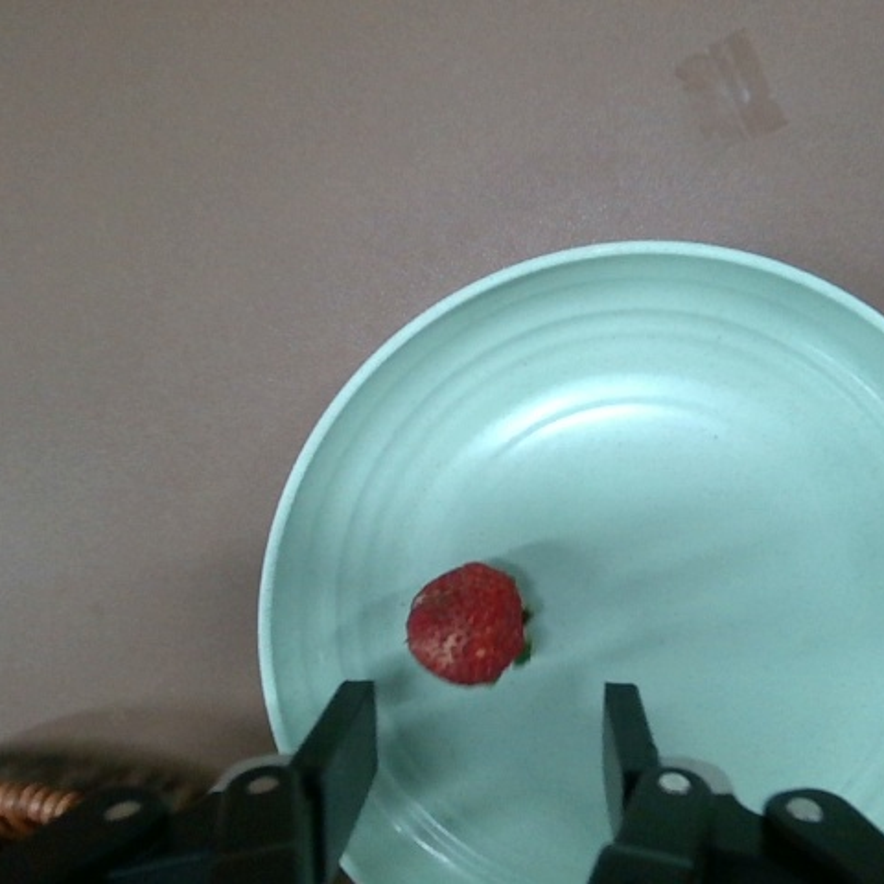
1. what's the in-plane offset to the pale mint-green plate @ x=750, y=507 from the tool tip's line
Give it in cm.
Just 7.1 cm right and 4.3 cm up.
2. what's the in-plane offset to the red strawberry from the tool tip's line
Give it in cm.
Just 0.6 cm left and 1.9 cm up.
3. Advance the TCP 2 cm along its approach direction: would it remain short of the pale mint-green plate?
Yes
